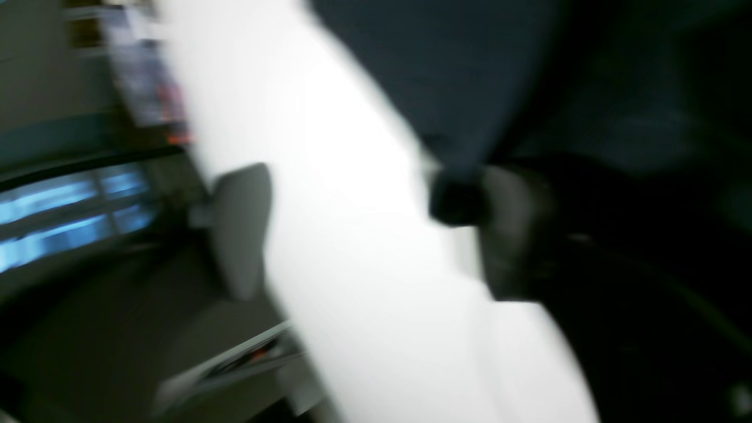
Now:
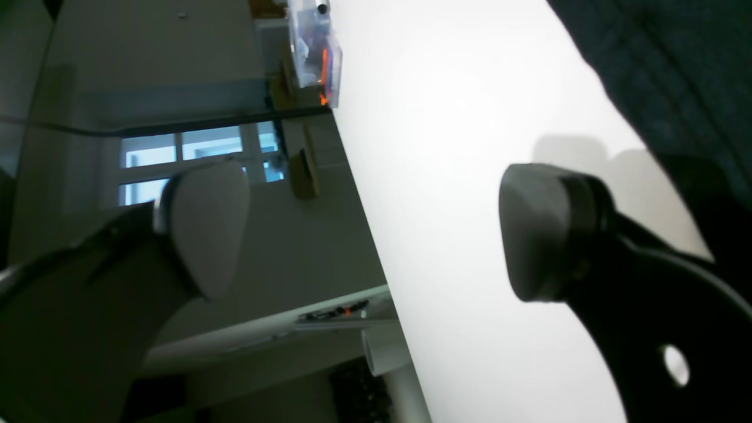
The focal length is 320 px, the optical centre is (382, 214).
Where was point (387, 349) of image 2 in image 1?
[306, 383]
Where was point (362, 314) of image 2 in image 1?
[275, 352]
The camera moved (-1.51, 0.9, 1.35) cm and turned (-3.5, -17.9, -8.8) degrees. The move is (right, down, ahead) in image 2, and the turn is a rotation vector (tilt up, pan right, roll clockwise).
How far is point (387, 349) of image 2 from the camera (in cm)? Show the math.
In image 1: (306, 383)
Lens distortion: small
Without the rotation = (306, 383) rotated by (3.5, 17.9, 8.8) degrees = (386, 348)
Shift in x = 386 - 387 = -1 px, too small to triangulate
Depth ≈ 228.1 cm
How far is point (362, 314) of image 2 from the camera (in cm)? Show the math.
In image 1: (275, 352)
Lens distortion: small
Without the rotation = (275, 352) rotated by (3.5, 17.9, 8.8) degrees = (363, 313)
Shift in x = 363 - 362 = 1 px, too small to triangulate
Depth ≈ 208.1 cm
